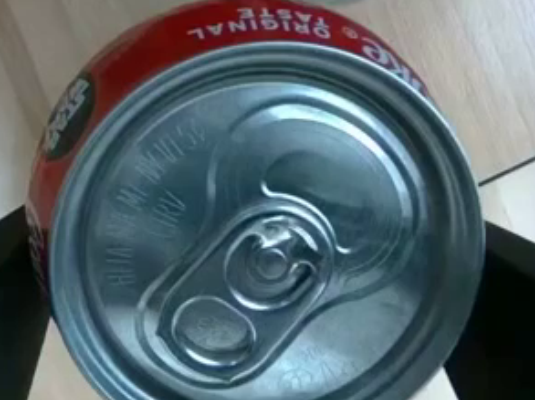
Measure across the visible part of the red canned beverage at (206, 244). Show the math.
Real span: about 5.6 cm
Edge pixels: (52, 307), (458, 144)
Apparent span = sqrt((458 - 52)^2 + (307 - 144)^2) = 437 px
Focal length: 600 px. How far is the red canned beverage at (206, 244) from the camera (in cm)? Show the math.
Distance from the camera = focal length * real span / apparent span = 600 * 5.6 / 437 = 7.7 cm
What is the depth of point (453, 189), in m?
0.079
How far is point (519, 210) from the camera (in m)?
0.277
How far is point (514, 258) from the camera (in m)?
0.080
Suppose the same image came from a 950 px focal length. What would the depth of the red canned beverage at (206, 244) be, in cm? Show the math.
Distance from the camera = focal length * real span / apparent span = 950 * 5.6 / 437 = 12.2 cm
